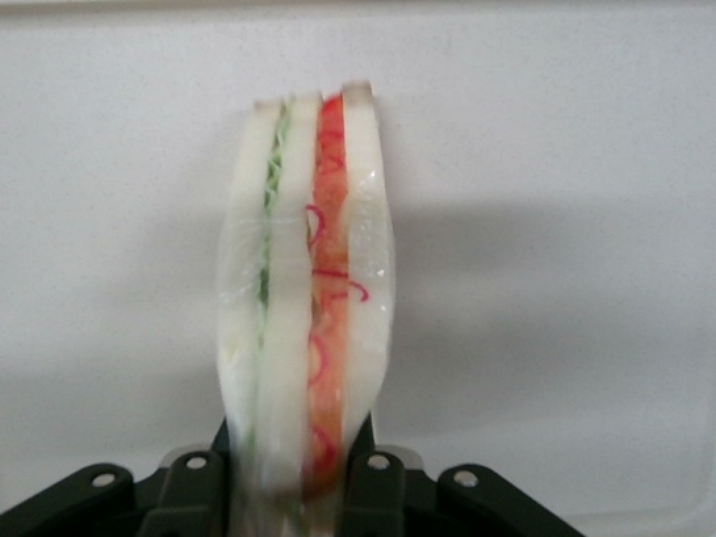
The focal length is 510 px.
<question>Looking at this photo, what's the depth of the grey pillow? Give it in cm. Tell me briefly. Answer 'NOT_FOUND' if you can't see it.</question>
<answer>NOT_FOUND</answer>
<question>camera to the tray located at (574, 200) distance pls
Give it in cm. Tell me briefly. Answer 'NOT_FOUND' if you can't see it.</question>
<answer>Looks like 22.4 cm.</answer>
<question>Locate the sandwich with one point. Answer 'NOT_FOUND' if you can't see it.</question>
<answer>(305, 290)</answer>
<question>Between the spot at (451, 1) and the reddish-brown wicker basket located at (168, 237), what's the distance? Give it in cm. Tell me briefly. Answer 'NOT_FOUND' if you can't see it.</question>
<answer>NOT_FOUND</answer>
